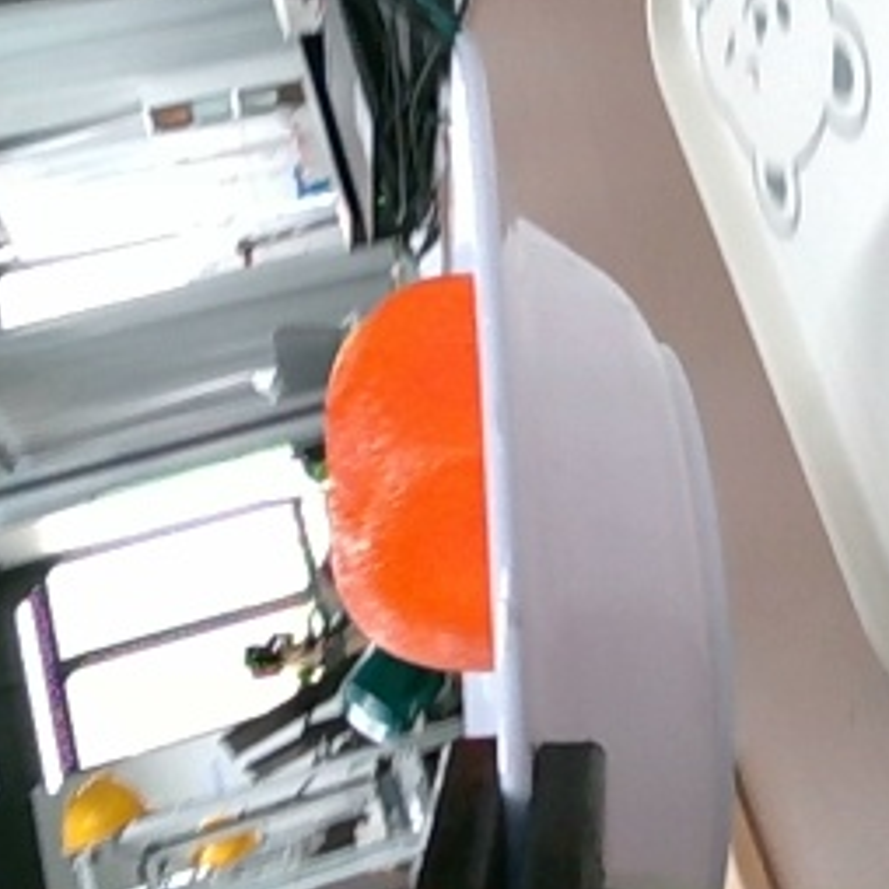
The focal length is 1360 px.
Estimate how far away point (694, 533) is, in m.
0.185
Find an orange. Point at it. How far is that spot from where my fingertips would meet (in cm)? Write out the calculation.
Where the fingertips would meet: at (528, 810), depth ≈ 16.4 cm
Orange: at (404, 414), depth ≈ 20.2 cm
Ahead = object depth - fingertip depth = 20.2 - 16.4 = 3.8 cm
Right of the fingertips ≈ -2.1 cm
Down from the fingertips ≈ -4.5 cm
Distance = sqrt(ahead^2 + right^2 + down^2) = sqrt(3.8^2 + (-2.1)^2 + (-4.5)^2) = 6.3 cm
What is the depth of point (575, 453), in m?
0.176
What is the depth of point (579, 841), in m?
0.134
